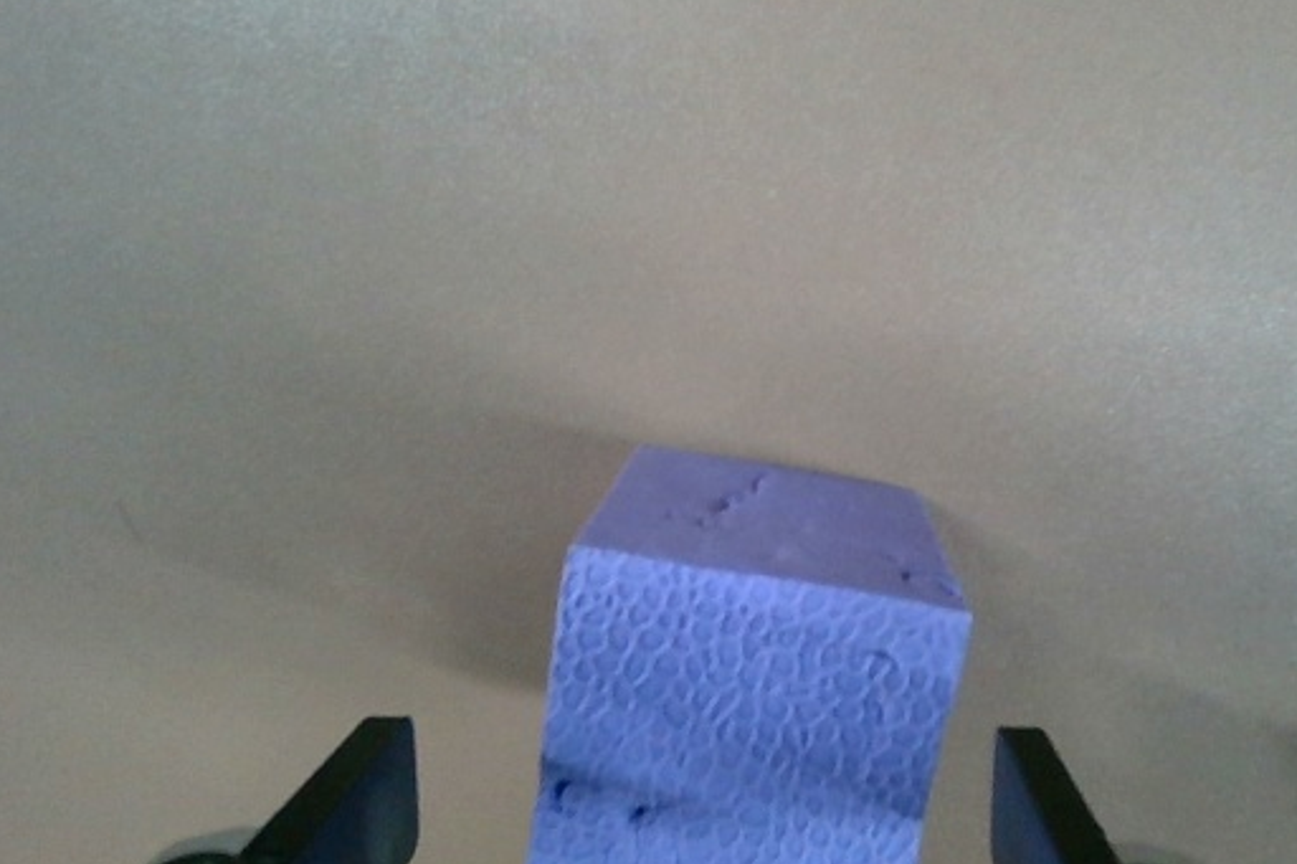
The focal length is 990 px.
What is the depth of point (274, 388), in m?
0.20
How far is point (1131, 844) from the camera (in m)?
0.21
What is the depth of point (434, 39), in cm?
19.0
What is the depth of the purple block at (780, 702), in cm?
14.6
